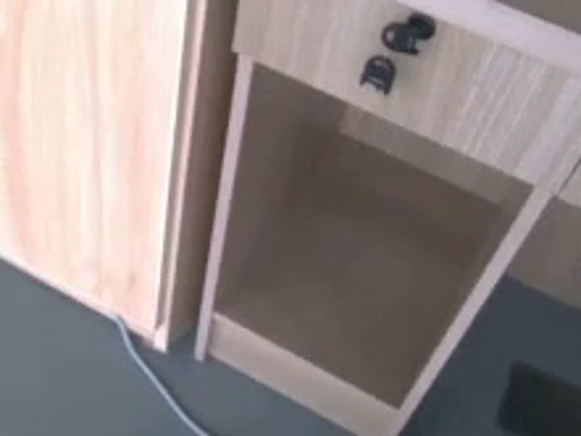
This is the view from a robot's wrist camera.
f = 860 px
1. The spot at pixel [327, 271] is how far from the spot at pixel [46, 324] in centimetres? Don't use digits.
thirty-nine centimetres
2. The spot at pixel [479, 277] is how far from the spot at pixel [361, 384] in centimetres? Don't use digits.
twenty-six centimetres
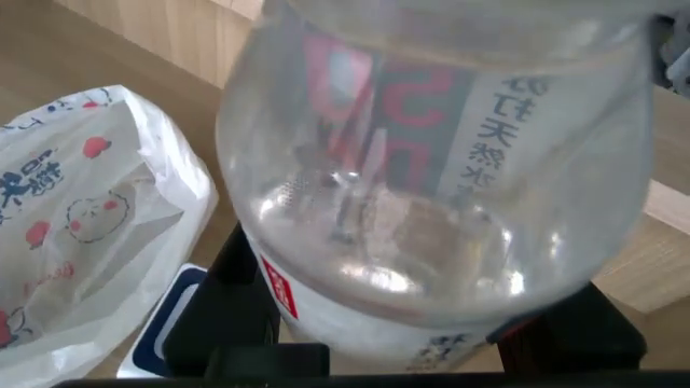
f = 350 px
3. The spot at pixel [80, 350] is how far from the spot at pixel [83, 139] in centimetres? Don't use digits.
twenty-one centimetres
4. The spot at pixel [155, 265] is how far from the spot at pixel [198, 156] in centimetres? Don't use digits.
twenty centimetres
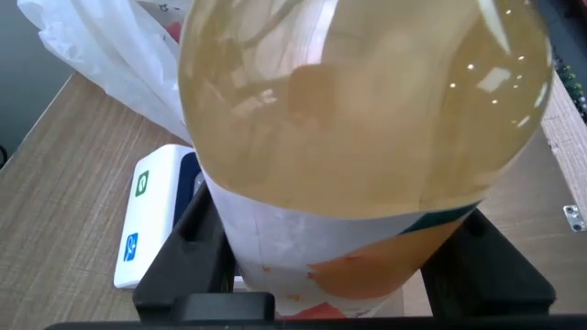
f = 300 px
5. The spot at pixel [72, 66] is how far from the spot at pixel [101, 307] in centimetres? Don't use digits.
seventeen centimetres
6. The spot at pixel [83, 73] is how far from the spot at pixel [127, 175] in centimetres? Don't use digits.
eight centimetres
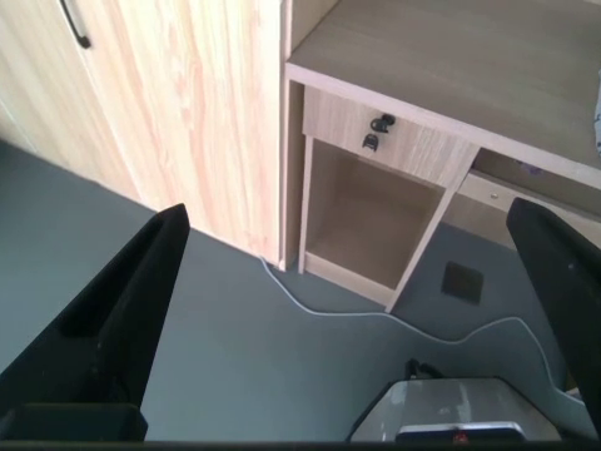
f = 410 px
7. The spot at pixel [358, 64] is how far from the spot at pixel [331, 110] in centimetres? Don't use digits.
eight centimetres
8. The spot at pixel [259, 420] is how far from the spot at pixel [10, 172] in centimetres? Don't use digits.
one hundred thirteen centimetres
